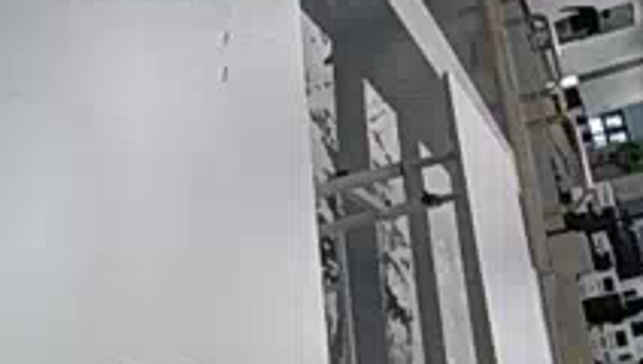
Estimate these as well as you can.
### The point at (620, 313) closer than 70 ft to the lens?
Yes

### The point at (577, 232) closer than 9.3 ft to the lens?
No

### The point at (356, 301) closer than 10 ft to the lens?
Yes

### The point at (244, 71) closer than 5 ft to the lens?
Yes

